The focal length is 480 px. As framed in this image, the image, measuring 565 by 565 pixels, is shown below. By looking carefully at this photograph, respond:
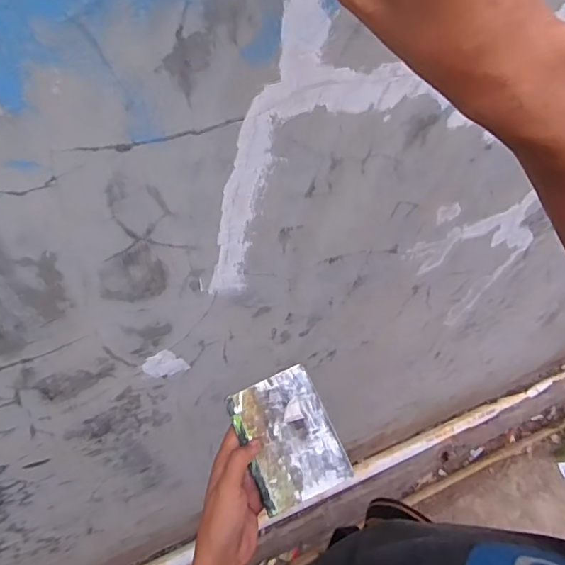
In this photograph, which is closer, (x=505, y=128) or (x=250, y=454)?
(x=505, y=128)

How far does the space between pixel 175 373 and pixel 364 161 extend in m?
0.318

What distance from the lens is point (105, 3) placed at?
0.748ft

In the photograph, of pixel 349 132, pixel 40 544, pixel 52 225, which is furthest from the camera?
pixel 40 544

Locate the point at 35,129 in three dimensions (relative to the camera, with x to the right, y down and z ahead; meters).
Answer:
(-0.139, -0.086, 0.260)

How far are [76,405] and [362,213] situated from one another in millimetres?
363

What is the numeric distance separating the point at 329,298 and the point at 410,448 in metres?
1.045

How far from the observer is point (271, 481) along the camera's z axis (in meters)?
0.459

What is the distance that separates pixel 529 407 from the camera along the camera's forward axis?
1.610 metres

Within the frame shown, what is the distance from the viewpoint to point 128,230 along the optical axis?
0.347 meters

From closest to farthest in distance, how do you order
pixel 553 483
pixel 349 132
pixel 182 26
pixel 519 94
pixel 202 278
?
pixel 519 94 → pixel 182 26 → pixel 349 132 → pixel 202 278 → pixel 553 483

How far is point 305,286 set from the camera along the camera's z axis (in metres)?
0.518

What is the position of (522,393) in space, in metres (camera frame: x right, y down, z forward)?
(0.777, 0.357, 1.594)

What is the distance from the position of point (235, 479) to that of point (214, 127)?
0.303 metres

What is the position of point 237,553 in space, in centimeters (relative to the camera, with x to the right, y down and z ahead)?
(-4.1, 23.9, 42.7)

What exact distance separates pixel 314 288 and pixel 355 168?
0.163 metres

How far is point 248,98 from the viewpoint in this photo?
0.306 meters

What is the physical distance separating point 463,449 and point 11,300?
58.28 inches

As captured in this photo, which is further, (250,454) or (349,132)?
(250,454)

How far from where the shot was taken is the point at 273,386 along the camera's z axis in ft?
1.623

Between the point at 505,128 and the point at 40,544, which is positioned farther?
the point at 40,544

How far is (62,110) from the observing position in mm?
259

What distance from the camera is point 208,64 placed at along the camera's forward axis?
0.275 m
